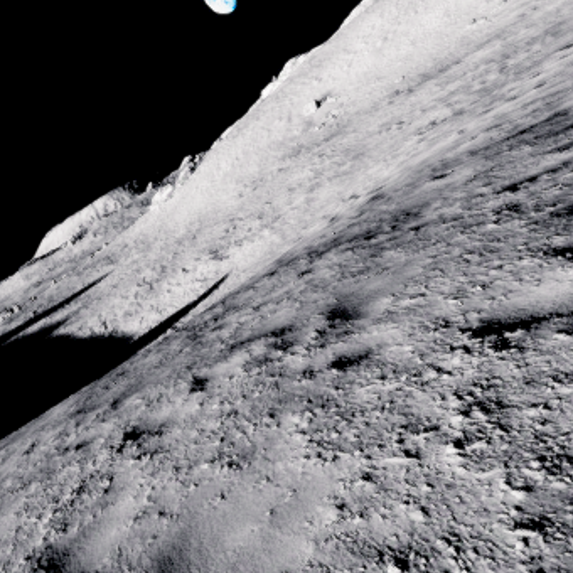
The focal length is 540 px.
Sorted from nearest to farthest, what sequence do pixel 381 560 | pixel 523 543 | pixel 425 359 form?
pixel 523 543 → pixel 381 560 → pixel 425 359

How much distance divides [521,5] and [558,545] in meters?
57.3

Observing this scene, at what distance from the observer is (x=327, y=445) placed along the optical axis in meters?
3.83

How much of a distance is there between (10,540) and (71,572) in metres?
1.78

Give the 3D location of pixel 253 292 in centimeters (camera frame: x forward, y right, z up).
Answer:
(1221, -79, -19)

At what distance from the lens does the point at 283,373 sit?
555 centimetres

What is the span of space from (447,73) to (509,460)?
4959 centimetres

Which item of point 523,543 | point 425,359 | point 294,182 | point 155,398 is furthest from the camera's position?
point 294,182

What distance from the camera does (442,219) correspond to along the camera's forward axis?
27.2 ft

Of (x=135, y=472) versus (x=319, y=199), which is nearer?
(x=135, y=472)

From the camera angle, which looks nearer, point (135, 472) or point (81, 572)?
point (81, 572)

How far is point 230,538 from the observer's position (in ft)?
10.7

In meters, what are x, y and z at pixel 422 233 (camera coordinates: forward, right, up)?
(8.15, 1.79, 0.66)

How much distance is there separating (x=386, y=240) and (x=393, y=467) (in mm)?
6022

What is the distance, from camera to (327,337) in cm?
586

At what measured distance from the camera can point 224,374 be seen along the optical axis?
6432mm

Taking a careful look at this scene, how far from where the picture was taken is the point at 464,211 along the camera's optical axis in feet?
26.5

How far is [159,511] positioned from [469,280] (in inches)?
136

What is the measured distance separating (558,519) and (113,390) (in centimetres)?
867

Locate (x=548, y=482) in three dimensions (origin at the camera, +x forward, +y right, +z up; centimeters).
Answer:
(265, 119, -93)

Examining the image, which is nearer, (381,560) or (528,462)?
(381,560)

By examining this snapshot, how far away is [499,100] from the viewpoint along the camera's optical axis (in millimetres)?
22280

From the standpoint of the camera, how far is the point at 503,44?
43.2 meters
